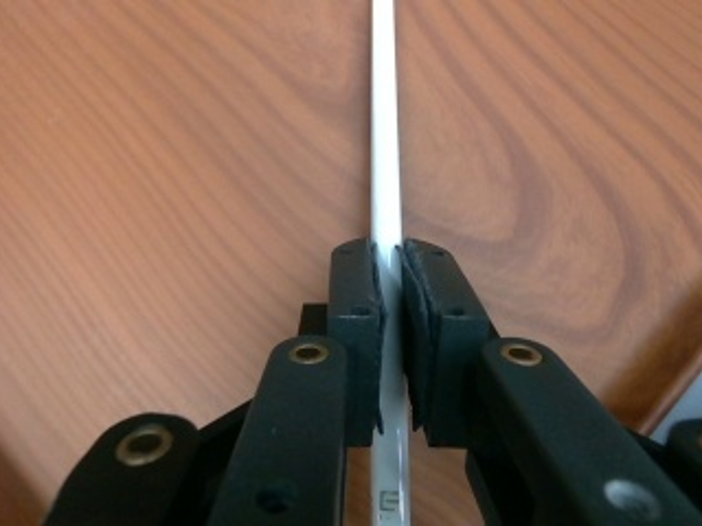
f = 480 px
Guess how far the tray at (123, 165) is from the lens. Use a full sentence. -> In camera coordinates, the tray at (123, 165) has a depth of 11.6 centimeters.
is the camera less than 8 centimeters away from the chopstick at (382, 121)
Answer yes or no. -> no
Which one is farther, camera-wise: the surface at (470, 465) or the surface at (553, 294)? Use a full sentence. -> Given the surface at (470, 465) and the surface at (553, 294), the farther one from the lens is the surface at (553, 294).
Which is the closer of the two, the surface at (18, 406) or the surface at (536, 386)? Use a full sentence. -> Of the surface at (18, 406) and the surface at (536, 386), nearest the camera position is the surface at (536, 386).
closer to camera: the surface at (400, 327) or the surface at (584, 233)? Use a full sentence. -> Depth-wise, of the surface at (400, 327) and the surface at (584, 233), the nearer is the surface at (400, 327).
